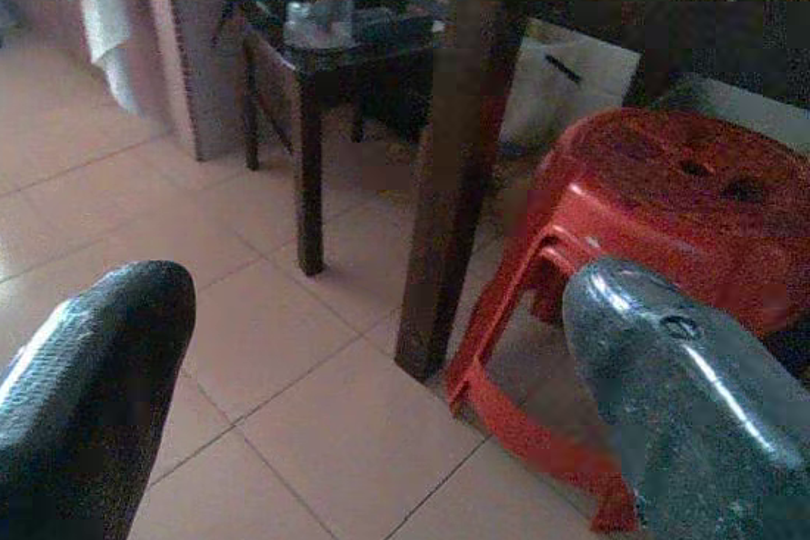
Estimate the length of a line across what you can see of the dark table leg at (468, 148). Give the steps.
Real size ~ 8.3 cm
Edge pixels: (425, 141), (494, 153)
Size in the image = sqrt((494 - 425)**2 + (153 - 141)**2) = 70 px
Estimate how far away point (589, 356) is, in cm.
9.0
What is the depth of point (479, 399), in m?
0.837
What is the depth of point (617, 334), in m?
0.083
